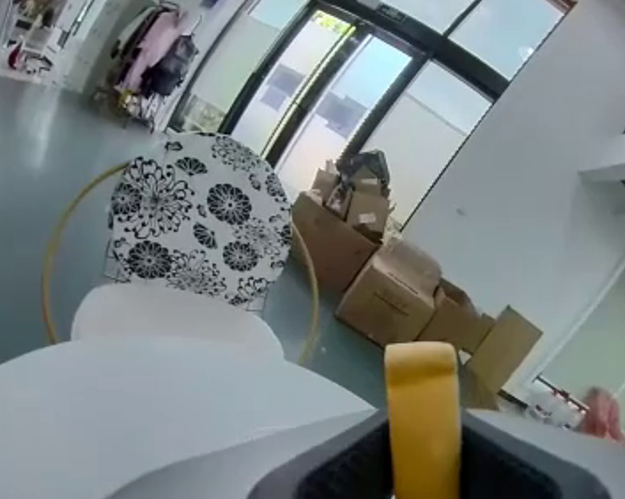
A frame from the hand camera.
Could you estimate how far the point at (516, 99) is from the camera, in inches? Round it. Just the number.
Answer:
79
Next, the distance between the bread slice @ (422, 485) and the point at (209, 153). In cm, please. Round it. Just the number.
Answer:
64
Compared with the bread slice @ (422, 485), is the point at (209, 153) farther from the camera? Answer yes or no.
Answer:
Yes.
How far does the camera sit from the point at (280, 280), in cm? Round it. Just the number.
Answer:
199
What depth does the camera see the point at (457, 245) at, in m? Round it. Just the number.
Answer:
2.39
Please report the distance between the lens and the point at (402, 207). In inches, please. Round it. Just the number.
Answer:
109
